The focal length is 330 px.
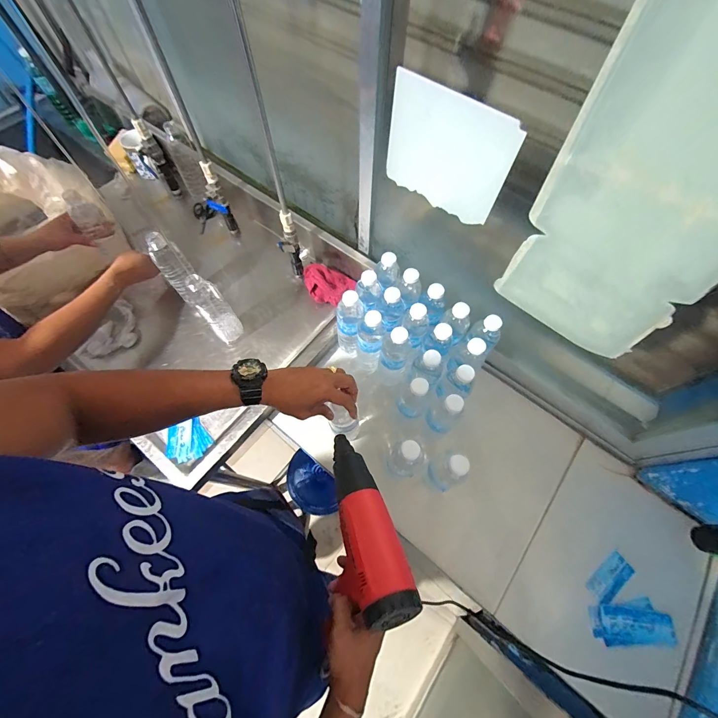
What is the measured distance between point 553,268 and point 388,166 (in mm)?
325

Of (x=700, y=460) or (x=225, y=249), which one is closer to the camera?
(x=700, y=460)

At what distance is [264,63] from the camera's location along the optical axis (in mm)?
761

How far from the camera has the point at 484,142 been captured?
439 mm

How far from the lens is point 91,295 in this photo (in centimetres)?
64.1

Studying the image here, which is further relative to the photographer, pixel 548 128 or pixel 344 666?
pixel 548 128

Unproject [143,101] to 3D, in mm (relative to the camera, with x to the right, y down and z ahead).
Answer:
(-652, -779, 996)

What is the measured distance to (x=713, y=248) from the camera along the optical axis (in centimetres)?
36.6

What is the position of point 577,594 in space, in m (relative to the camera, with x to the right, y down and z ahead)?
(0.406, 0.438, 0.612)

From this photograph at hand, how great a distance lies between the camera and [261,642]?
1.157 ft

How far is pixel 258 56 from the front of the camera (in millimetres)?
740

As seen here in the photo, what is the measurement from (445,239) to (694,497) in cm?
68.7

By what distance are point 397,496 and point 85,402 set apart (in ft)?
1.82

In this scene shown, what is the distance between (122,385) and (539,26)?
0.78 m

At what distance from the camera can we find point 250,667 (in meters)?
0.32

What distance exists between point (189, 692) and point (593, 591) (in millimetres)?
695

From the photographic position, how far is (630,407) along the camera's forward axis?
2.581 feet

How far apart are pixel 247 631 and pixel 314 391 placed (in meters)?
0.28

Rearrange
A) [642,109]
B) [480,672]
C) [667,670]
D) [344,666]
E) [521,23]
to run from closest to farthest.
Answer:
[642,109]
[344,666]
[521,23]
[667,670]
[480,672]

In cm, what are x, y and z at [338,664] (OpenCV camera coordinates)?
(-2.4, 35.4, 38.1)

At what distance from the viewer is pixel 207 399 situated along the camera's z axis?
1.493 feet

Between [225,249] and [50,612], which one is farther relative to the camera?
[225,249]

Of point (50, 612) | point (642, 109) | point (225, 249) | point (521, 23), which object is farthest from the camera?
point (225, 249)
